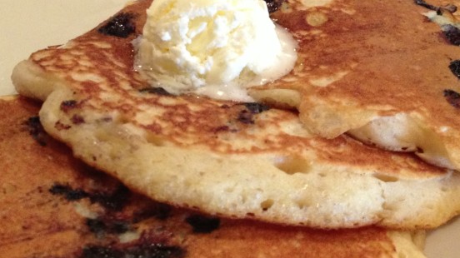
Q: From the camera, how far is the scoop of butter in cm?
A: 29.3
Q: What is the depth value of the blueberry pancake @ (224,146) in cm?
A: 26.9
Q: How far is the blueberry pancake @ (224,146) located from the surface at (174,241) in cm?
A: 3.1
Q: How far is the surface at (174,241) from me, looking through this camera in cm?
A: 25.6
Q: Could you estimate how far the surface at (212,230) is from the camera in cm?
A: 26.0
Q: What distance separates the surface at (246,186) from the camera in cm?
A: 25.8
